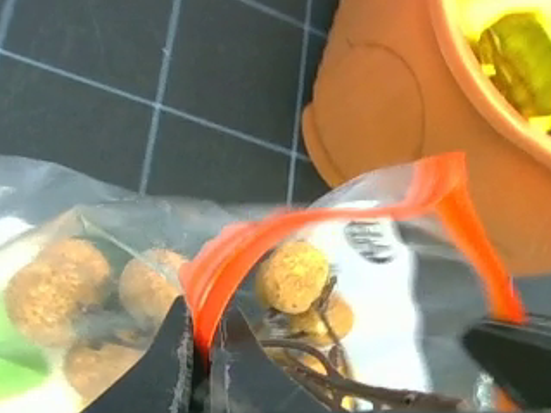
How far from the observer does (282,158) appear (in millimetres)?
478

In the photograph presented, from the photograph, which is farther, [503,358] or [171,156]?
[171,156]

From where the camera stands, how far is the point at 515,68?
334 mm

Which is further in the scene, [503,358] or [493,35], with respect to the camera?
[493,35]

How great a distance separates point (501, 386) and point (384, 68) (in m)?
0.220

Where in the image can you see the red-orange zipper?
(441, 185)

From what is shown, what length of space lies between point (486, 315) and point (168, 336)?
0.438 ft

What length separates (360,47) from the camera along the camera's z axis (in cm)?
42.6

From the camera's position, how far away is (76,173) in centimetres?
39.7

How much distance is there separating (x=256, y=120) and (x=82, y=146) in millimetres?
128

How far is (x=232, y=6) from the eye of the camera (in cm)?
49.4

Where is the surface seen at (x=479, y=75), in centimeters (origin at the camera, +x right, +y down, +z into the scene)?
(9.8, -6.3, 33.9)

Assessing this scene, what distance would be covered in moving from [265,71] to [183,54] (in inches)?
2.49

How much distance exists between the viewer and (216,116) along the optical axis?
1.508 feet

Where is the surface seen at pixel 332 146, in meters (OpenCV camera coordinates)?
(0.037, -0.040, 0.459)

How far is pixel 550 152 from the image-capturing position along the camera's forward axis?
0.353 meters

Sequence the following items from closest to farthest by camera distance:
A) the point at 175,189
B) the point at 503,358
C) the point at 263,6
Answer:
the point at 503,358
the point at 175,189
the point at 263,6

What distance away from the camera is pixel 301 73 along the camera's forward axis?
0.509 metres
